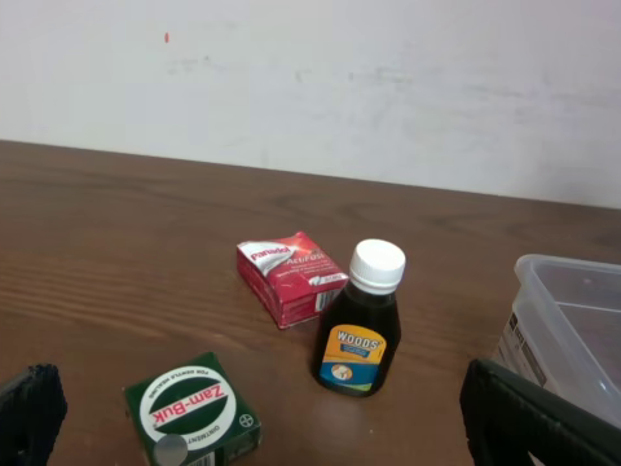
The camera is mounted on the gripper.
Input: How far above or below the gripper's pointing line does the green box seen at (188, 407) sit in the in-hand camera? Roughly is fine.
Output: Roughly 127 mm down.
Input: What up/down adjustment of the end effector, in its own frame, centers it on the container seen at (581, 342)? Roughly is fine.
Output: The TCP, moving up or down in the end effector's frame to center on the container seen at (581, 342), needs to go 67 mm down.
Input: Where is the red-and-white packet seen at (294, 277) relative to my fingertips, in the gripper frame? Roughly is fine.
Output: Go 34 mm right, 111 mm down and 221 mm forward.
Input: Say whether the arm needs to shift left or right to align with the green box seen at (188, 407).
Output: I'm going with left.
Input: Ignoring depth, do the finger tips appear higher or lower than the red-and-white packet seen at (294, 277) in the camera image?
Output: In the camera image, the finger tips appear lower than the red-and-white packet seen at (294, 277).
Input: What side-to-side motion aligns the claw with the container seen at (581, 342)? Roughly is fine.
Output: That's 163 mm right.
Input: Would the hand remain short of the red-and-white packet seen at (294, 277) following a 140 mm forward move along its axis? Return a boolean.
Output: True
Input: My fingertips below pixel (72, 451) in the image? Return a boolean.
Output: False.
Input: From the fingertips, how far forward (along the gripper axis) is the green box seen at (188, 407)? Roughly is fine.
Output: It's 105 mm.
